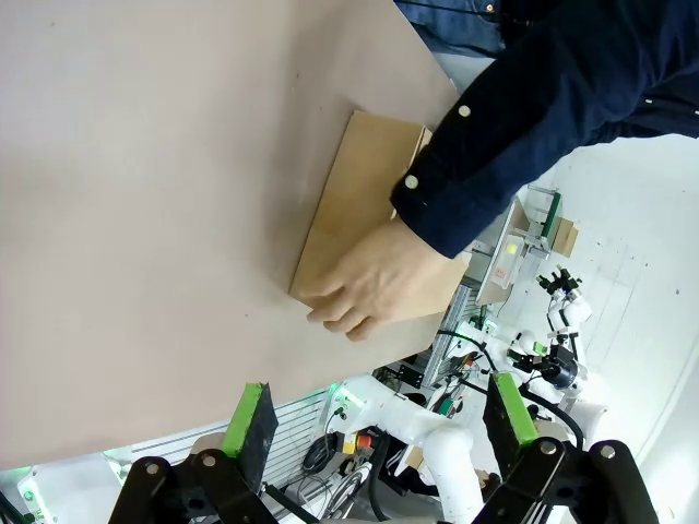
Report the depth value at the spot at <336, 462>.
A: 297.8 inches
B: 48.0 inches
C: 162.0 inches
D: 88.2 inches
B
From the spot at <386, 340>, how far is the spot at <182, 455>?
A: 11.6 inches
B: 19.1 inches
B
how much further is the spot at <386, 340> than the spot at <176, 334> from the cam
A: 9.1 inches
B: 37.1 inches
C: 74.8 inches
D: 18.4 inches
D
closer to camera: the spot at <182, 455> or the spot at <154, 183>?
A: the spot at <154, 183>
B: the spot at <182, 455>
A
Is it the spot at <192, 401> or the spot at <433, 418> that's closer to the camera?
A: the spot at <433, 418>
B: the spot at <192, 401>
B
